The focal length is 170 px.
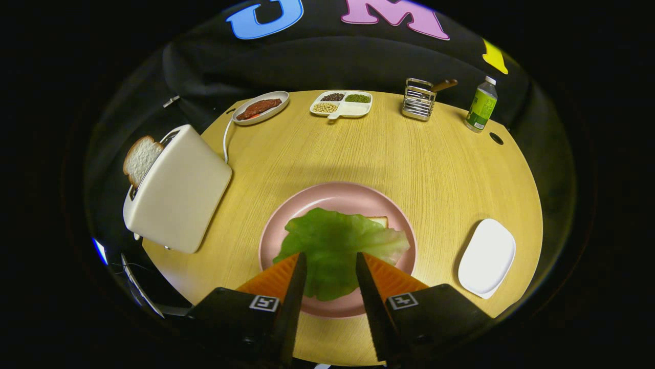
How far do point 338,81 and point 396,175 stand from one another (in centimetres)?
47.1

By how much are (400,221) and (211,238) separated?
331mm

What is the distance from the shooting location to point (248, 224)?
0.844 ft

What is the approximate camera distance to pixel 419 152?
11.42 inches

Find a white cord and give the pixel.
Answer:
(225, 138)

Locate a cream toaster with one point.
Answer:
(179, 192)

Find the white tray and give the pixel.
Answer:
[487, 257]

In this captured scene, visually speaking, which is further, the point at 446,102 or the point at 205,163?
the point at 446,102

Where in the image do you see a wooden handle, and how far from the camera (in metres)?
[445, 85], 0.203 metres

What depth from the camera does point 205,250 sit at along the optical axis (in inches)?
9.36

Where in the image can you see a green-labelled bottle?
(481, 106)

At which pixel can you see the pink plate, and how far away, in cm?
(307,205), 23.5 cm

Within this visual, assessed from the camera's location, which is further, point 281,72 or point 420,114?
point 281,72

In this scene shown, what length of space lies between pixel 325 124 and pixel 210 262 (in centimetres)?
41.9

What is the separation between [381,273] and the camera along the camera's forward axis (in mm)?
105

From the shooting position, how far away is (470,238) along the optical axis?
0.625ft

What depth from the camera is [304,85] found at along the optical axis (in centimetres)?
51.1

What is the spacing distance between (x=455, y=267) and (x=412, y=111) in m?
0.389

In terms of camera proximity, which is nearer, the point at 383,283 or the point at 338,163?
the point at 383,283

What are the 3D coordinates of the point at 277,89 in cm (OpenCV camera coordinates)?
(-22.3, -47.7, 54.0)

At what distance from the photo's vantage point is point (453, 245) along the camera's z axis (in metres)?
0.193

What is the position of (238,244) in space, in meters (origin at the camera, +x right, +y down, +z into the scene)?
(-0.159, 0.102, 0.240)

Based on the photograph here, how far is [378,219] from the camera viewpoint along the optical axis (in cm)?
20.5
